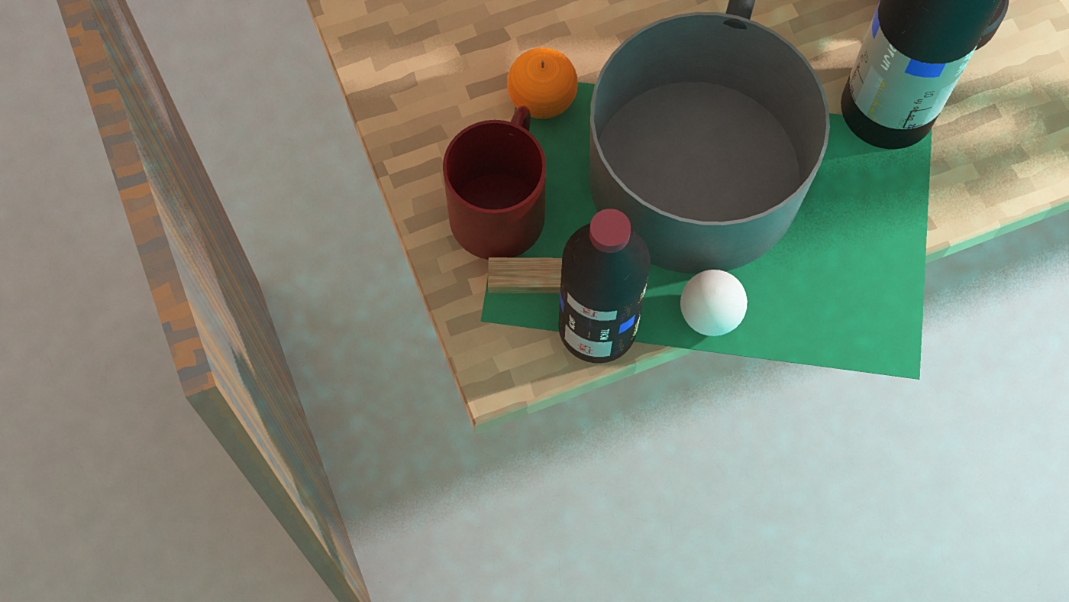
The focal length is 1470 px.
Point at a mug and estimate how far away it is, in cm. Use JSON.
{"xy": [495, 182], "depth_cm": 132.7}
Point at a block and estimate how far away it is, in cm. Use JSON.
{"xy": [524, 275], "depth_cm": 128.2}
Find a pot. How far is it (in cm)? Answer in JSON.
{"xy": [706, 137], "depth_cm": 134.4}
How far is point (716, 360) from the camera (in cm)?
210.7
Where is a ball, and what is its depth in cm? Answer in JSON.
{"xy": [713, 302], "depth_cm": 123.2}
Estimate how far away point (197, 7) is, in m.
2.311
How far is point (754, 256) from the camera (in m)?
1.294
